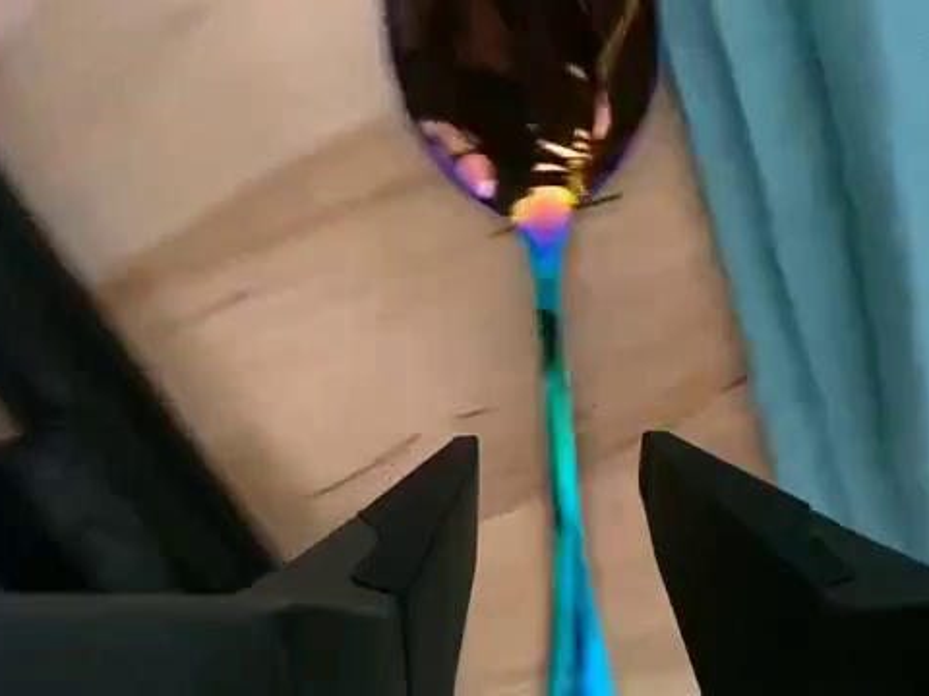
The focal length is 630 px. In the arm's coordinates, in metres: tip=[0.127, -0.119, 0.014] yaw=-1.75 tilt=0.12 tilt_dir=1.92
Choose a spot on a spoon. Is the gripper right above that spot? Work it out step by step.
Spoon: at (544, 252)
Where the gripper would land: (566, 390)
Gap right in the picture ≈ -0.006 m
Gap up in the picture ≈ 0.031 m
Picture right, in the arm's axes = (cos(yaw), sin(yaw)) = (cos(-1.75), sin(-1.75)) = (-0.178, -0.984)
Picture up, in the arm's axes = (-sin(yaw), cos(yaw)) = (0.984, -0.178)
Move = gap right * picture right + gap up * picture up = -0.006 * (-0.178, -0.984) + 0.031 * (0.984, -0.178) = (0.032, 0.000) m
Goal = tip + move = (0.127, -0.119) + (0.032, 0.000) = (0.159, -0.119) m
Distance to move = sqrt(0.032^2 + 0.000^2) = 0.032 m
Lined up (within 0.02 m)? 0.032 >= 0.02, so no
